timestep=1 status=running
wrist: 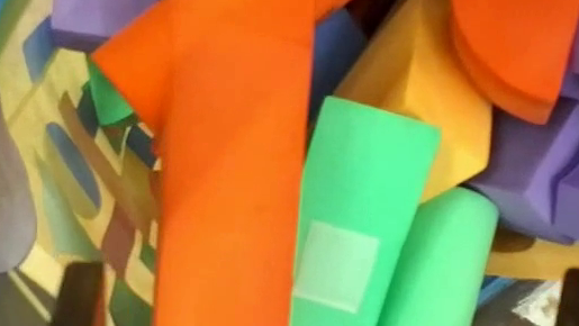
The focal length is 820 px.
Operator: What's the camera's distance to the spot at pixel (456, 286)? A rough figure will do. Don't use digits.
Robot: eleven inches
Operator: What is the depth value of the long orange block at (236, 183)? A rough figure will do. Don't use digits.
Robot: nine inches
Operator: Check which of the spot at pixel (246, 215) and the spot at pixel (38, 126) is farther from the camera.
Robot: the spot at pixel (38, 126)
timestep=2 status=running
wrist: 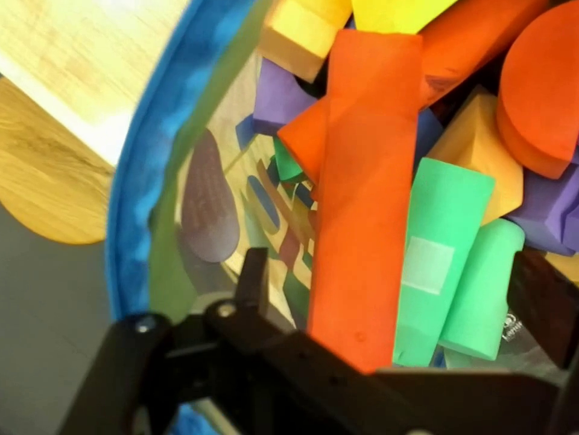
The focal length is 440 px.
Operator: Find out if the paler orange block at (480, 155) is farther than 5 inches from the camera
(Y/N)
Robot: Y
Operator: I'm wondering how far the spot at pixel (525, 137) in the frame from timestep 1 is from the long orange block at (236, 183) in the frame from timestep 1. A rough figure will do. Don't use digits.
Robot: four inches
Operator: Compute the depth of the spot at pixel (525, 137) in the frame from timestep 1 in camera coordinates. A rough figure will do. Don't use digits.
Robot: eleven inches
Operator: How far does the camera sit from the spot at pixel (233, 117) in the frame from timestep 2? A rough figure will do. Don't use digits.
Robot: ten inches
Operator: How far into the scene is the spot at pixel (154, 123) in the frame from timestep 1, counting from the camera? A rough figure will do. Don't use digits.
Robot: ten inches
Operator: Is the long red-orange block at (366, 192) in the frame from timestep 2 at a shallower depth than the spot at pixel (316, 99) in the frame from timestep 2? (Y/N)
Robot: Y
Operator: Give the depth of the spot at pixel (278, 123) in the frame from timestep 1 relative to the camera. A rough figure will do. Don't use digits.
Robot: nine inches
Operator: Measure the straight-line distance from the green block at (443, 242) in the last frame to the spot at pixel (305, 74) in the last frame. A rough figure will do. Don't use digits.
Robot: five inches
